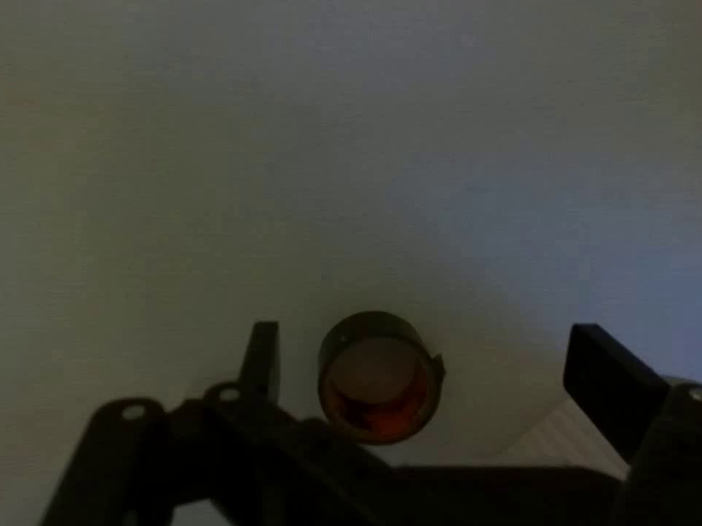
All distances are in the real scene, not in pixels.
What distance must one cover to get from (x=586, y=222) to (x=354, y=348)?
10.9 centimetres

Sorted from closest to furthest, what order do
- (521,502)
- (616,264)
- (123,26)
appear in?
(521,502) → (123,26) → (616,264)

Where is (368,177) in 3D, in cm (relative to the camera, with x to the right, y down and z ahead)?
(0.7, -3.4, 21.8)

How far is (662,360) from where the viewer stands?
238 mm

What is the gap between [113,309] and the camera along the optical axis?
0.224 meters

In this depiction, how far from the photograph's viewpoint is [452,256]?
22.5cm

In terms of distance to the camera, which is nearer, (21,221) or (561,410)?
(21,221)

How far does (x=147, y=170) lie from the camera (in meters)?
0.213

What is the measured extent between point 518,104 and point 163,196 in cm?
14.6

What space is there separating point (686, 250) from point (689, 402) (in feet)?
0.446

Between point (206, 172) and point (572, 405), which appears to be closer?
point (206, 172)

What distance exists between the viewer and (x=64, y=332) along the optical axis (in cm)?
22.5

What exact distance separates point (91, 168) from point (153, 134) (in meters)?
0.030

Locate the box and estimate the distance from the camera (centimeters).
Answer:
(566, 435), 23.9 centimeters

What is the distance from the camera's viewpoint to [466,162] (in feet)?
0.715

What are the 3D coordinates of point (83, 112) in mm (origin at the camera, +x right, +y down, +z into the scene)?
(-106, -60, 208)

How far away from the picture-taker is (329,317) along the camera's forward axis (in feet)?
0.750

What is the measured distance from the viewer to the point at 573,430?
9.37 inches
